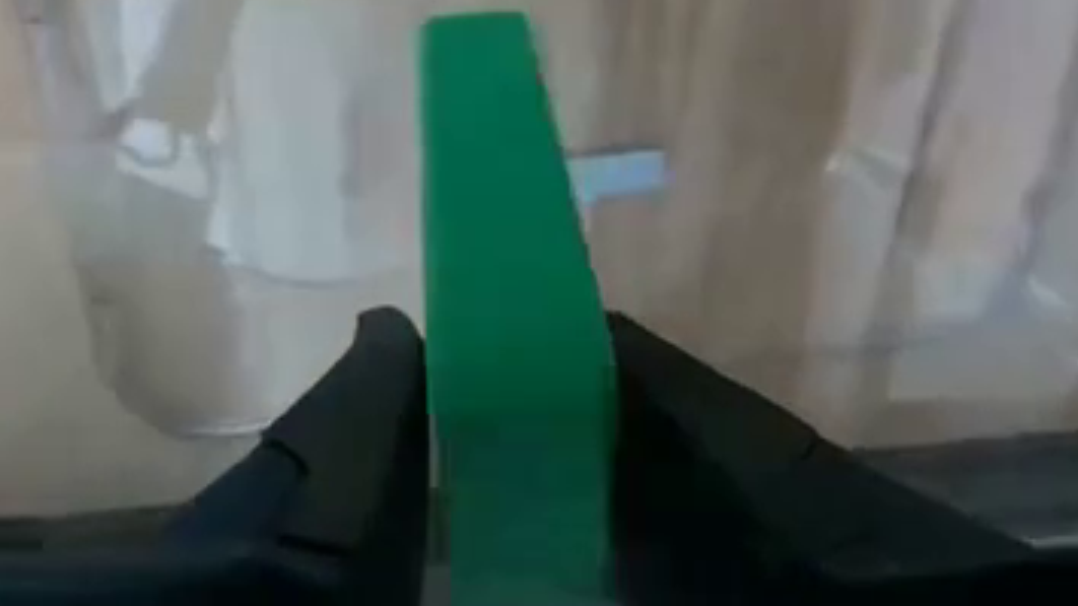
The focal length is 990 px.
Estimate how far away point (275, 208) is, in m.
0.214
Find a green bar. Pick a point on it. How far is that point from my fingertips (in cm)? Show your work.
Where the fingertips would meet: at (503, 365), depth ≈ 11.0 cm
Green bar: at (513, 293), depth ≈ 9.3 cm
Forward = object depth - fingertip depth = 9.3 - 11.0 = -1.7 cm
Right of the fingertips ≈ -0.1 cm
Down from the fingertips ≈ -1.0 cm
Total distance = √(forward² + right² + down²) = √((-1.7)² + (-0.1)² + (-1.0)²) = 2.0 cm
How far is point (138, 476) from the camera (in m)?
0.239
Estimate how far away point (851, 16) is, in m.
0.214
